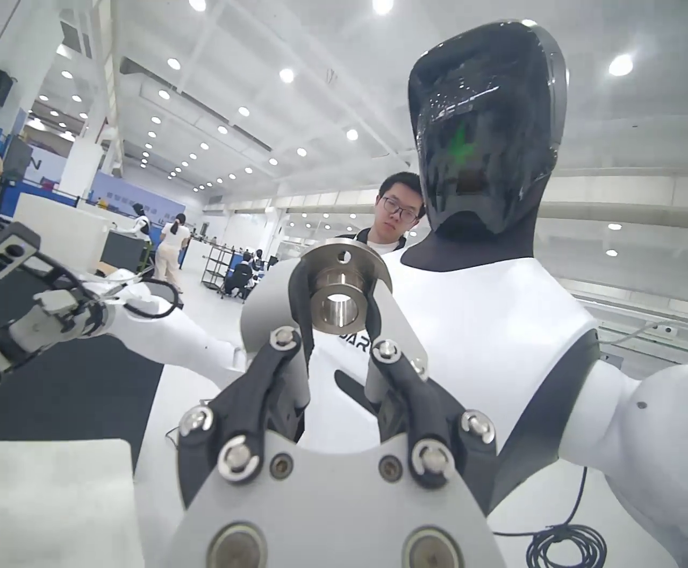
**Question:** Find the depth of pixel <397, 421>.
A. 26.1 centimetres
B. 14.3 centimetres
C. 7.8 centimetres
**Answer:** C

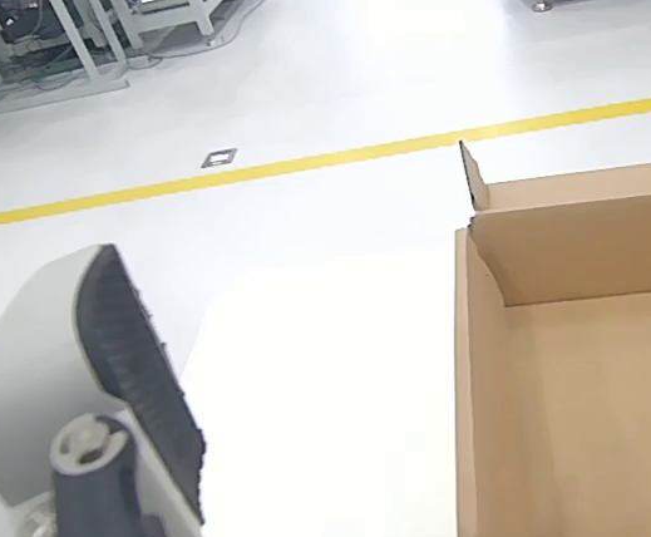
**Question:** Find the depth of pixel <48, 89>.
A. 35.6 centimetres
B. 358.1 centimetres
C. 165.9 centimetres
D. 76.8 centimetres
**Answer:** B

